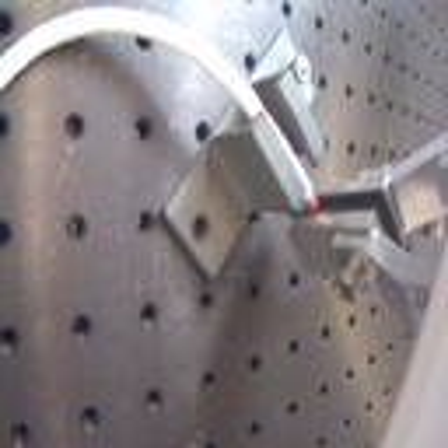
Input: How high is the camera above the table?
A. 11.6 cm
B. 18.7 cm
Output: A.
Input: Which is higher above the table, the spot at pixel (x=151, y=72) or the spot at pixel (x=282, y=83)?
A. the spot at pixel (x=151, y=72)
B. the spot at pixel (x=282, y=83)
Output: B.
